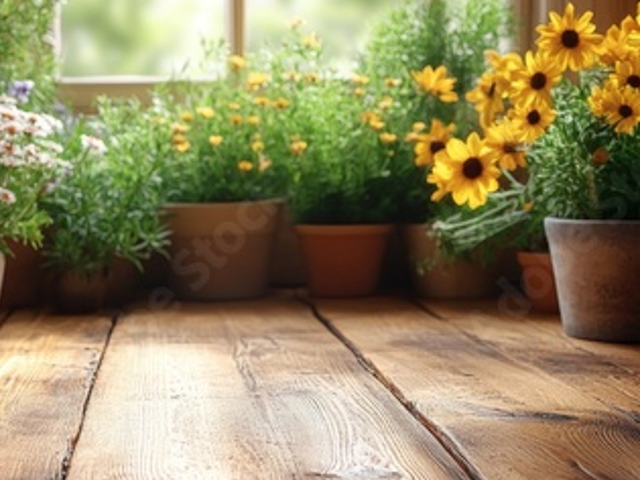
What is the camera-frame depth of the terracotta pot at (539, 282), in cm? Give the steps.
Edges: (532, 251), (543, 312)
Actual size across the line of sight ≈ 15.1 cm
Size in pixels = √((543 − 532)² + (312 − 251)²) = 62 px
Focal length ≈ 1350 px
Depth = focal length × actual size / size in pixels = 1350 × 15.1 / 62 = 328.8 cm
